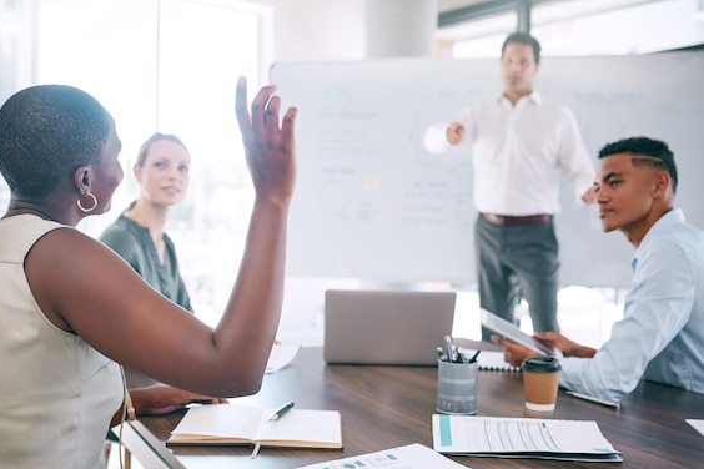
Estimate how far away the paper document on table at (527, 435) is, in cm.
133.5
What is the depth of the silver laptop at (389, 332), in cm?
202.7
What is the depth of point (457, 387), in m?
1.521
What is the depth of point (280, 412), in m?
1.471
